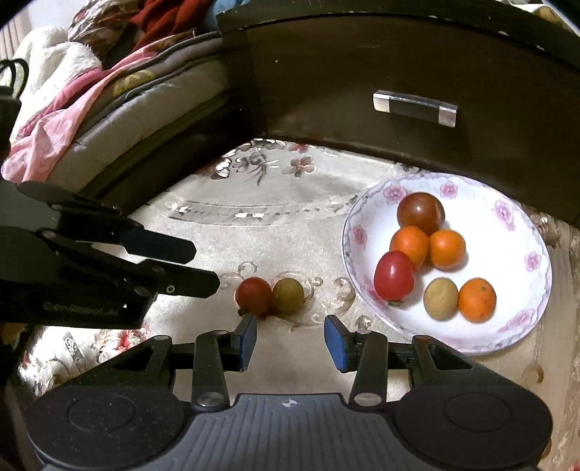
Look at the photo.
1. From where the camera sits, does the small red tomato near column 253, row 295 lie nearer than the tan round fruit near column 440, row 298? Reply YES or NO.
NO
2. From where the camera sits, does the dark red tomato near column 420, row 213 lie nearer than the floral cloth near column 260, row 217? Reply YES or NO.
YES
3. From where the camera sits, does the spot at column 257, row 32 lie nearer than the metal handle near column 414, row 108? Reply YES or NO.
NO
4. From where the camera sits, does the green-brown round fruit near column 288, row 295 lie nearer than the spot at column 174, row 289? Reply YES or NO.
NO
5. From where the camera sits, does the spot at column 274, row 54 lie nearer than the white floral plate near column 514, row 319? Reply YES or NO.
NO
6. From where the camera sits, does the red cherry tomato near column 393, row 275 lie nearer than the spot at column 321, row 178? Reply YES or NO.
YES
